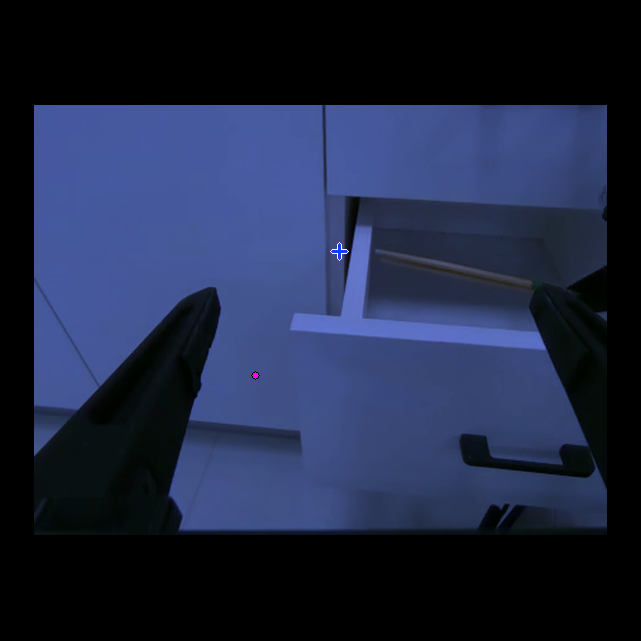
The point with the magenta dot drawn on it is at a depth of 0.603 meters.
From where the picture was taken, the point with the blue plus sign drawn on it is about 0.461 meters away.
